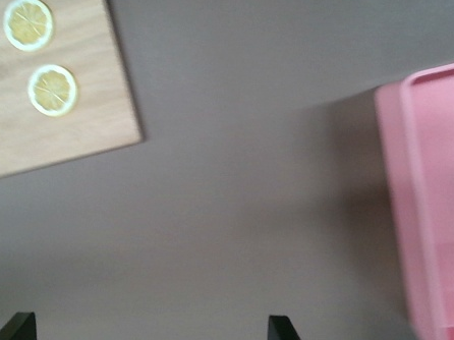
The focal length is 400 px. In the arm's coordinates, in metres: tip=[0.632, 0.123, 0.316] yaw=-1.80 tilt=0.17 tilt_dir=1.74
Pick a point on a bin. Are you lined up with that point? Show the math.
Bin: pixel (448, 229)
Going straight down, the gripper lands at: (211, 181)
Offset right in the picture ≈ 0.271 m
Offset up in the picture ≈ -0.054 m
Picture right, in the arm's axes = (cos(yaw), sin(yaw)) = (cos(-1.80), sin(-1.80)) = (-0.227, -0.974)
Picture up, in the arm's axes = (-sin(yaw), cos(yaw)) = (0.974, -0.227)
Move = offset right × picture right + offset up × picture up = 0.271 × (-0.227, -0.974) + (-0.054) × (0.974, -0.227) = (-0.114, -0.252) m
New position = tip + move = (0.632, 0.123) + (-0.114, -0.252) = (0.518, -0.129) m
Length of the move = √((-0.114)² + (-0.252)²) = 0.277 m
Lined up (within 0.02 m)? 0.277 ≥ 0.02, so no
